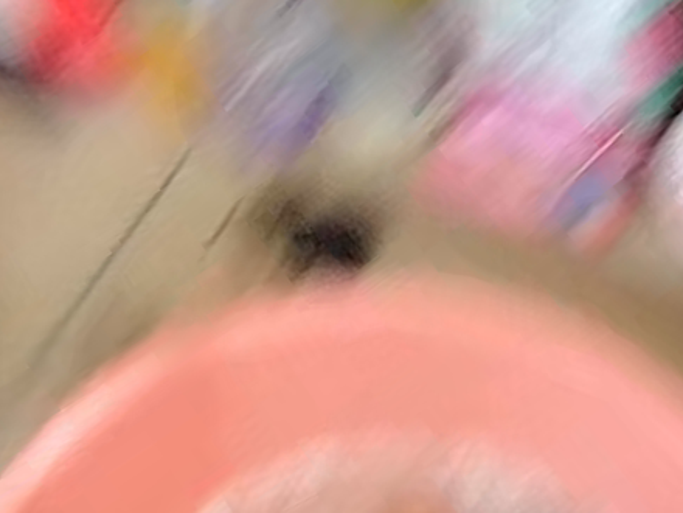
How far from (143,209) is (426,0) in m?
0.317

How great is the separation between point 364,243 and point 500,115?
0.160 meters

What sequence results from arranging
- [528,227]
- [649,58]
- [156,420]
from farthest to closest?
[528,227]
[649,58]
[156,420]

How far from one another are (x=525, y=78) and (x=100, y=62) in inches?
15.10

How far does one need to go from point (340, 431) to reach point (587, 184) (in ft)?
0.923

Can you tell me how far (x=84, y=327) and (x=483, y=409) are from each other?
1.264ft

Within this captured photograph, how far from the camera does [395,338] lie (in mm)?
646

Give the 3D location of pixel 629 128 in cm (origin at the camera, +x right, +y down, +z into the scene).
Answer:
(22.0, -9.8, 72.8)

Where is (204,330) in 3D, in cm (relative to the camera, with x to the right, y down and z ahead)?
(-9.0, 4.8, 63.4)

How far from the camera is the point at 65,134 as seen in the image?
2.880 feet

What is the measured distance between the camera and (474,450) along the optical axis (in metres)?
0.639

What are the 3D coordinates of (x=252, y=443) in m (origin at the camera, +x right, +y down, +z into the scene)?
(-0.058, 0.123, 0.634)

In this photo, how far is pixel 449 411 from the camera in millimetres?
642

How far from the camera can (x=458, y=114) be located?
2.626ft

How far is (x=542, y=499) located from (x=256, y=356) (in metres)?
0.209

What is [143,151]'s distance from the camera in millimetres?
890

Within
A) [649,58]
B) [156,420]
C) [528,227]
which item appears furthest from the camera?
[528,227]

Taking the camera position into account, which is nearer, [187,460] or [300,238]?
[187,460]

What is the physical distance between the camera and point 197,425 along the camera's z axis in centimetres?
62.2

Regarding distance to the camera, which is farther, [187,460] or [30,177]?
[30,177]

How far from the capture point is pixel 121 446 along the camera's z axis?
1.961ft

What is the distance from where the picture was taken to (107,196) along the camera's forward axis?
0.881 metres

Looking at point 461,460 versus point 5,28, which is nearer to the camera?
point 461,460
